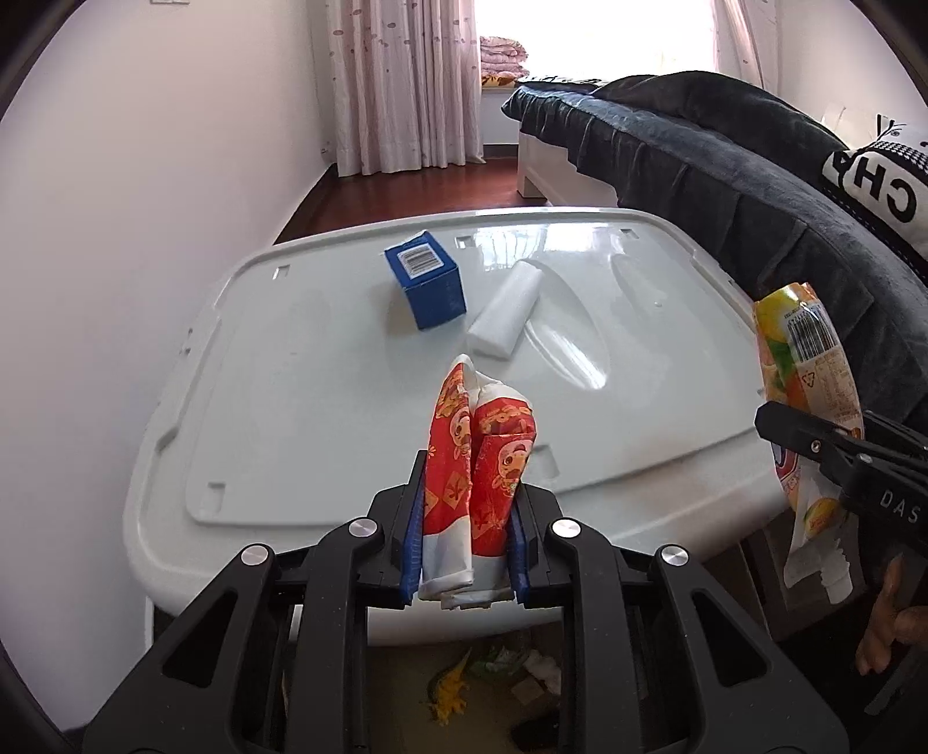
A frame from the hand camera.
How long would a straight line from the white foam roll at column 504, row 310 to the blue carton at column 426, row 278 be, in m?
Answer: 0.068 metres.
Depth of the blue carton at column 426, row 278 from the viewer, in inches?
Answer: 10.6 inches.
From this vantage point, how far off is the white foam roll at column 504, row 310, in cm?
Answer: 28.4 centimetres.
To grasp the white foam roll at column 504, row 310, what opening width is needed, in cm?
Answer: 3.4 centimetres.
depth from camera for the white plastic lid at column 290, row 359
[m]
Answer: 0.279 metres.
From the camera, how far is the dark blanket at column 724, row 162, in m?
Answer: 0.328 metres.
